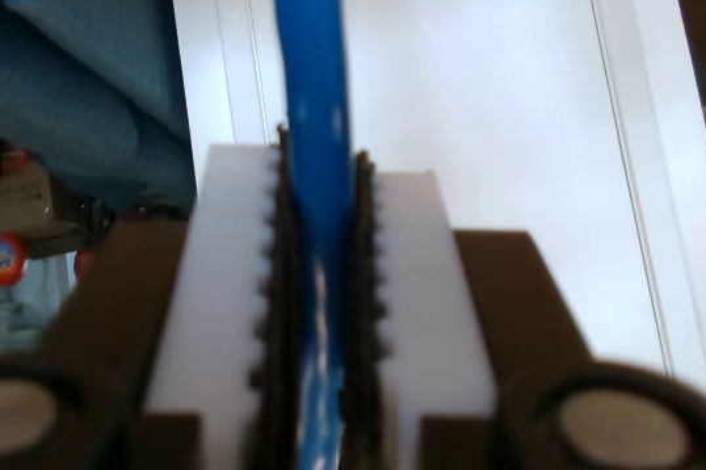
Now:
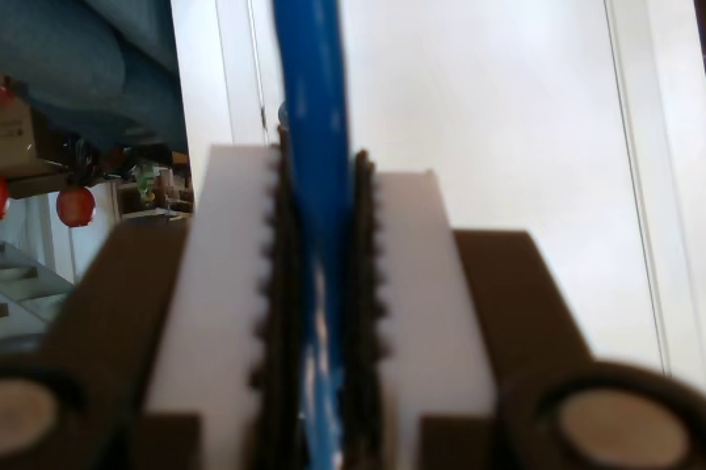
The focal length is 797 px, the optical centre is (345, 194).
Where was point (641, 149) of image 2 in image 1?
[644, 204]
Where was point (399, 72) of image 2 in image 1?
[404, 134]
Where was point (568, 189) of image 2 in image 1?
[574, 246]
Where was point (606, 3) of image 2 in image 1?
[605, 63]
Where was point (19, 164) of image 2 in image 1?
[37, 226]
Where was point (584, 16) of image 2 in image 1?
[583, 76]
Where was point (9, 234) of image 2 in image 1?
[27, 295]
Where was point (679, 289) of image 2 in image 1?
[689, 344]
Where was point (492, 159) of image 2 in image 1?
[498, 217]
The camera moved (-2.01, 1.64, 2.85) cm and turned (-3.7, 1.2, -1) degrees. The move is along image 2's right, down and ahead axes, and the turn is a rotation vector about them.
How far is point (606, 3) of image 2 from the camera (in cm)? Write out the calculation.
Match in image 1: (605, 63)
Lens distortion: small
With the camera's turn undone = (605, 63) rotated by (3.7, -1.2, 1) degrees = (592, 15)
Parallax in x = 592 − 606 = -14 px
Pixels from centre = 592 − 345 = 247 px
Depth = (focal length × move right − pixels from centre × move ahead) / parallax = (797 × (-2.01) − 247 × 2.85) / (-14) = (-1601.97 − 703.95) / (-14) = -2305.92 / (-14) = 164.7 cm
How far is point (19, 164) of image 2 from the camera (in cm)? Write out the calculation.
Match in image 1: (37, 226)
Lens distortion: small
With the camera's turn undone = (37, 226) rotated by (3.7, -1.2, 1) degrees = (18, 169)
Parallax in y = 169 − 164 = 5 px, too small to triangulate
Estimated depth ≈ 333.0 cm
